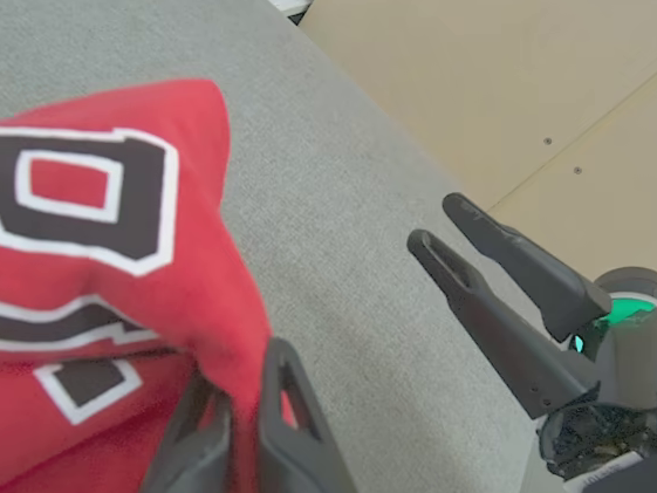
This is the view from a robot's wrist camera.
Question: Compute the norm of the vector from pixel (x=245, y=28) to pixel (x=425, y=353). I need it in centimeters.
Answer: 31.7

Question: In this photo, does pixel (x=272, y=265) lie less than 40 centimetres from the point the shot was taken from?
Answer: yes

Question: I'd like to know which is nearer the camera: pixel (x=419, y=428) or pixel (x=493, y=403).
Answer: pixel (x=419, y=428)

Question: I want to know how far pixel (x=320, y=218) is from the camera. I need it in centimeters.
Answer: 39.1

